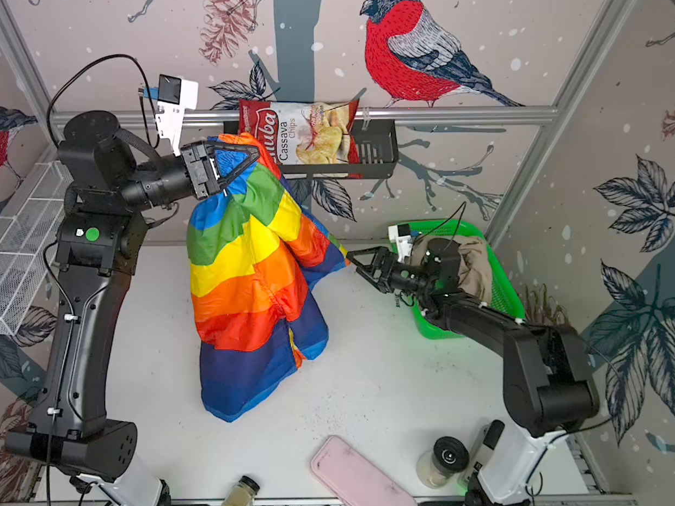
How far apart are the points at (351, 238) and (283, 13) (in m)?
0.66
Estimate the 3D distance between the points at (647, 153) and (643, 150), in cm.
0.8
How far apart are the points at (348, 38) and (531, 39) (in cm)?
39.6
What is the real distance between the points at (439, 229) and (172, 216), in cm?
59.1
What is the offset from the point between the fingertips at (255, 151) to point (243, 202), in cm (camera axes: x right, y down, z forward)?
-1.8, 6.7, 1.1
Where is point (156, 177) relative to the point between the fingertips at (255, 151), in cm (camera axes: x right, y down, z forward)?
-11.7, 4.8, -5.5
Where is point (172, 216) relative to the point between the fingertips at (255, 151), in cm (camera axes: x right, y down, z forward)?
-11.0, 9.0, -1.0
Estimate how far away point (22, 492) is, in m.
0.83
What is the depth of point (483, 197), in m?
1.18
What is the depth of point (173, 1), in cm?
81.7
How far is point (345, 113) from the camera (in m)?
0.89
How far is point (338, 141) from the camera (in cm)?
90.8
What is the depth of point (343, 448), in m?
0.81
